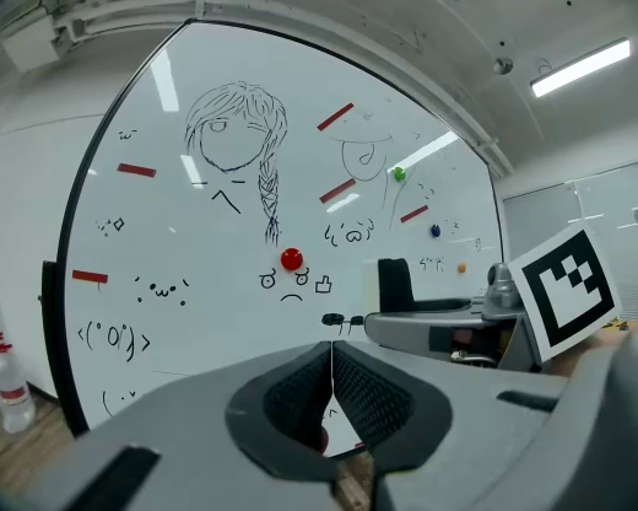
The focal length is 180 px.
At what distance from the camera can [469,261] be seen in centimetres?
43.5

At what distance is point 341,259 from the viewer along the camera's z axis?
281 millimetres

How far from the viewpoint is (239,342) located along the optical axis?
21.6 centimetres

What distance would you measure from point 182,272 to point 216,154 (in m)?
0.164

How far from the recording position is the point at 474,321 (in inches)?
3.81

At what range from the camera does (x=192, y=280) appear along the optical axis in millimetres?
202

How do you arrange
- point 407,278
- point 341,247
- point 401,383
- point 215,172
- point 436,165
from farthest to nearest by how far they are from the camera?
point 436,165 > point 341,247 > point 215,172 > point 407,278 > point 401,383

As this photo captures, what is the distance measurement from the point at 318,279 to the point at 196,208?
0.189m

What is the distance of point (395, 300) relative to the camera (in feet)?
0.549

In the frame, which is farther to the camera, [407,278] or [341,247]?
[341,247]

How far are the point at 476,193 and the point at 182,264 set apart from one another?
82.0 cm

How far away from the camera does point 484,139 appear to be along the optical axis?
1403mm

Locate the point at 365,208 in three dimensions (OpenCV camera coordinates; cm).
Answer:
(7.9, -8.2, 30.7)

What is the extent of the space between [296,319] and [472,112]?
2.931 meters

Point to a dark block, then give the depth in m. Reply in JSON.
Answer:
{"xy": [394, 286], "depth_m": 0.170}

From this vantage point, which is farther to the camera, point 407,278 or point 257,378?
point 407,278

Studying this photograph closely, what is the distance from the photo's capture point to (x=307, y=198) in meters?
0.268

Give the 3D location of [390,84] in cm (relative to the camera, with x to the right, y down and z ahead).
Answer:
(20.3, -49.8, 39.6)
